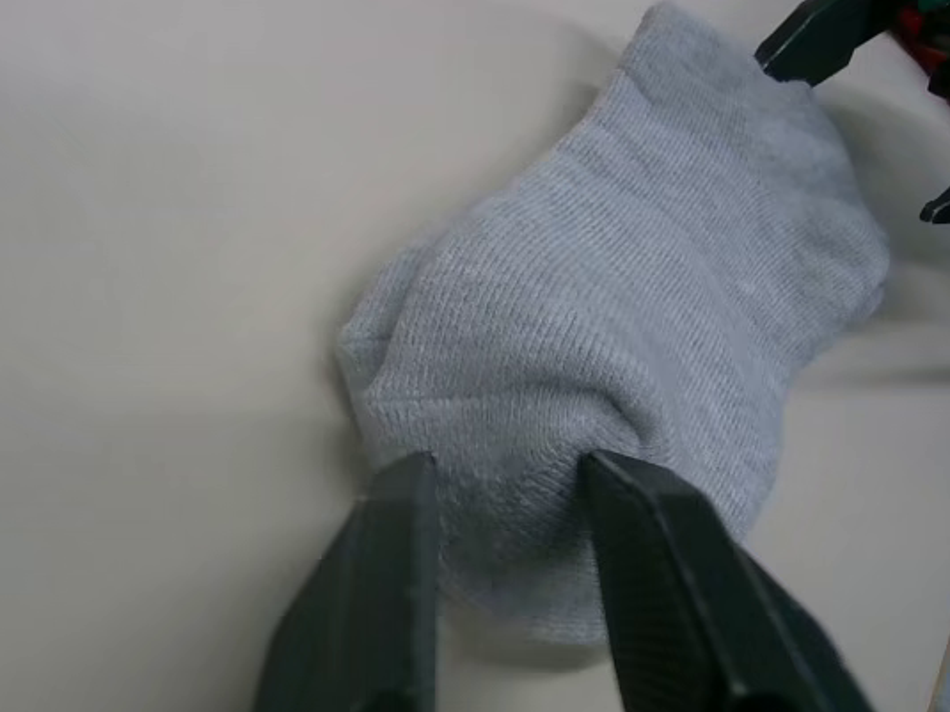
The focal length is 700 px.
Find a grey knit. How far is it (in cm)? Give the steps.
Position in the image: (631, 302)
Endpoints: (490, 198), (769, 486)
Size in pixels = sqrt((769 - 490)^2 + (486 - 198)^2) = 401 px
True size ≈ 7.4 cm
Depth = focal length * true size / size in pixels = 700 * 7.4 / 401 = 12.9 cm
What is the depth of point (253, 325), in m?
0.115
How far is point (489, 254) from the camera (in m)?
0.109
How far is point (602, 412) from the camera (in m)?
0.101
